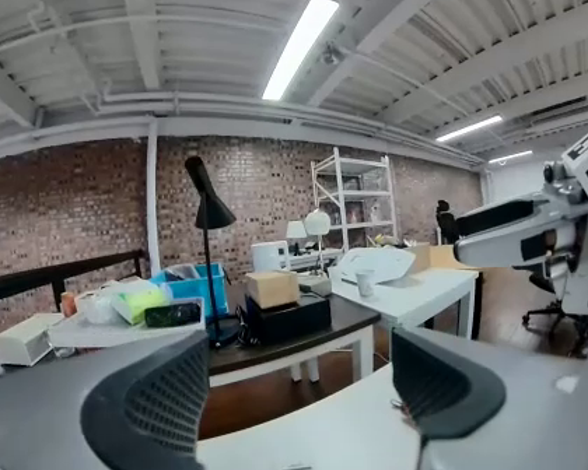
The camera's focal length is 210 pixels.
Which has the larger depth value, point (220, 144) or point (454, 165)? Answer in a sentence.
Point (454, 165), it's more distant.
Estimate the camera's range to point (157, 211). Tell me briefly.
Around 2.30 metres.
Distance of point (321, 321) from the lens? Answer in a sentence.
I'd say 0.57 metres.
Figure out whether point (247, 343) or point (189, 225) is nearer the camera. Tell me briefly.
Going with point (247, 343).
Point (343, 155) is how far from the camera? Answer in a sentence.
The depth is 3.38 metres.
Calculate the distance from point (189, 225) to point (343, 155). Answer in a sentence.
It comes to 2.61 metres.
